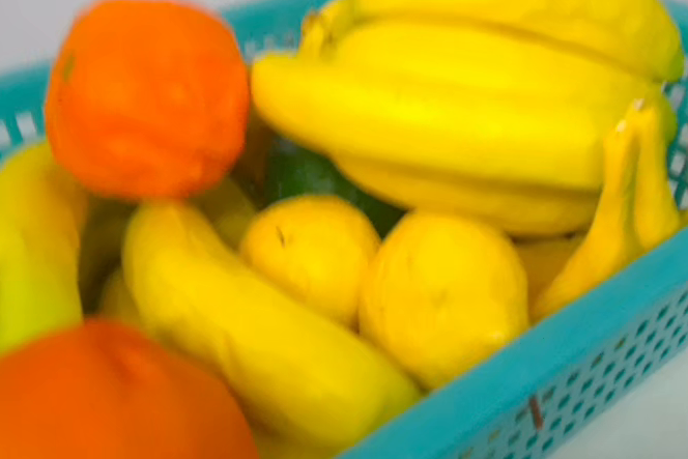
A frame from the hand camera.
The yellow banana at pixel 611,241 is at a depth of 0.213 m.
